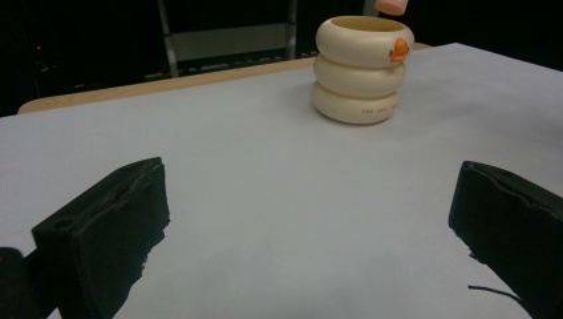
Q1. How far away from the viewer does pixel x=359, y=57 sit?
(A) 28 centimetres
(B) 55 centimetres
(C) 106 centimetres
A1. (A) 28 centimetres

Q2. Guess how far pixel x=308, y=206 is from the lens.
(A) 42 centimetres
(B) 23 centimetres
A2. (B) 23 centimetres

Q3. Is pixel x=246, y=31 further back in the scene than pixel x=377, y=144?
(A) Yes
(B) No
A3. (A) Yes

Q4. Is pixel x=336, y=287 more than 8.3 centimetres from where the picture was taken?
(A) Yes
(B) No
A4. (A) Yes

